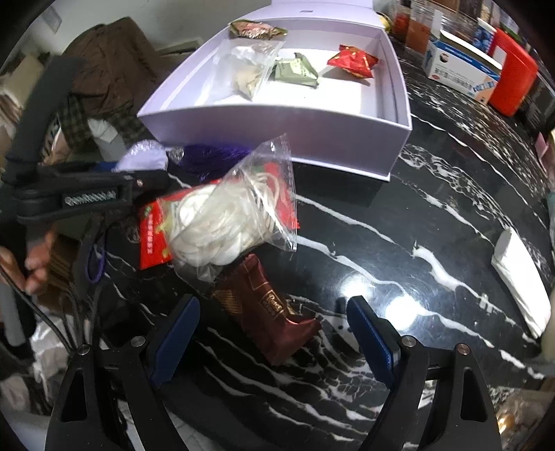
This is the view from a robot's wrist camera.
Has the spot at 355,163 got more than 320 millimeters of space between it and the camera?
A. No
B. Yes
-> A
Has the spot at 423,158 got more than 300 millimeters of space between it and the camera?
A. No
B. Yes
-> A
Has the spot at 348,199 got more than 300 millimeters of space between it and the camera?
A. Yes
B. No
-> B
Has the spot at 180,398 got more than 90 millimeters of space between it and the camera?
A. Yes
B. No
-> A
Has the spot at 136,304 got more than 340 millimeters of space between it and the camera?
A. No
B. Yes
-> A
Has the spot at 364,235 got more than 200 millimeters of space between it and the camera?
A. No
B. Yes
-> A
